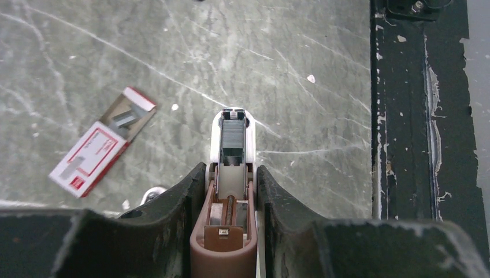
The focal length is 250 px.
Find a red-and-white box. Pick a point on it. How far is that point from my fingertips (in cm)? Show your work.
Where the fingertips would meet: pixel (234, 170), depth ≈ 14.9 cm
Red-and-white box: pixel (101, 146), depth ≈ 24.7 cm
Forward = object depth - fingertip depth = 24.7 - 14.9 = 9.8 cm
Right of the fingertips ≈ -13.7 cm
Down from the fingertips ≈ -1.2 cm
Straight-line distance = sqrt(forward^2 + right^2 + down^2) = sqrt(9.8^2 + (-13.7)^2 + (-1.2)^2) = 16.9 cm
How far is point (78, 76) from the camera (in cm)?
27.4
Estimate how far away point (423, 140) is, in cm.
28.4
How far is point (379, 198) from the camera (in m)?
0.267
